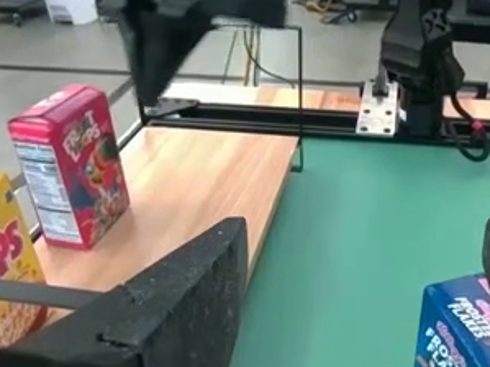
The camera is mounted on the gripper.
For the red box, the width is 8 centimetres.
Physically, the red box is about 13 centimetres in length.
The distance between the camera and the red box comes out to 41 centimetres.
